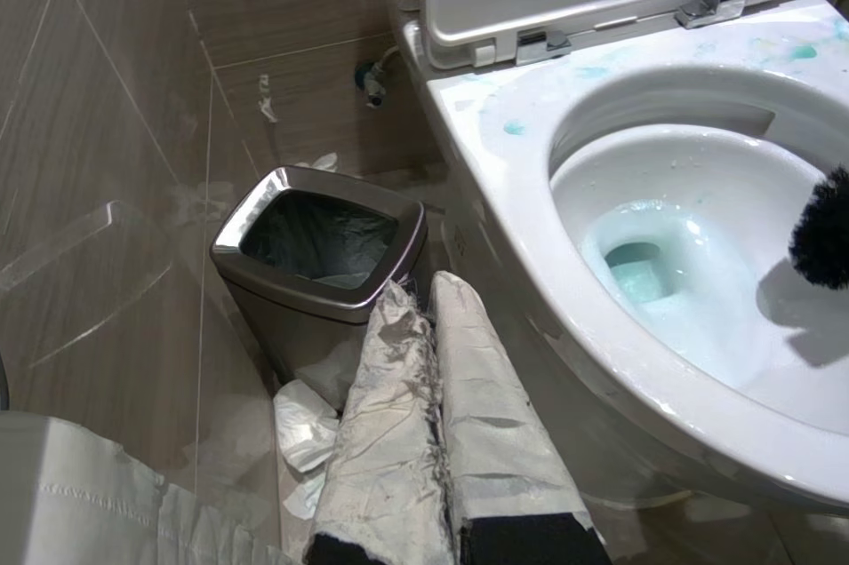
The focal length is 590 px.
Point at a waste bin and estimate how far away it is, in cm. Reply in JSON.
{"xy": [319, 238], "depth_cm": 75.4}
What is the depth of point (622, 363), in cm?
38.5
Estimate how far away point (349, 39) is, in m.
0.918
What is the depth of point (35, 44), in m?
0.390
